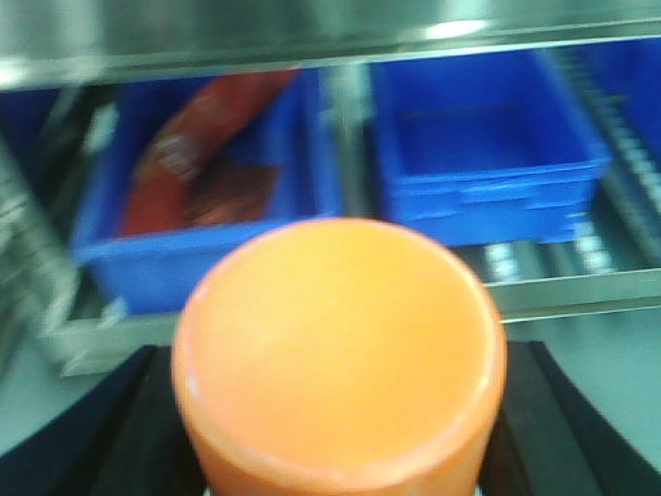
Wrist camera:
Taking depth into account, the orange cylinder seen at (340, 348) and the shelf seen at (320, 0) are 52.4 cm apart.
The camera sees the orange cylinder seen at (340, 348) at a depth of 9.8 cm.
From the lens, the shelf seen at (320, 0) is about 56.4 cm away.
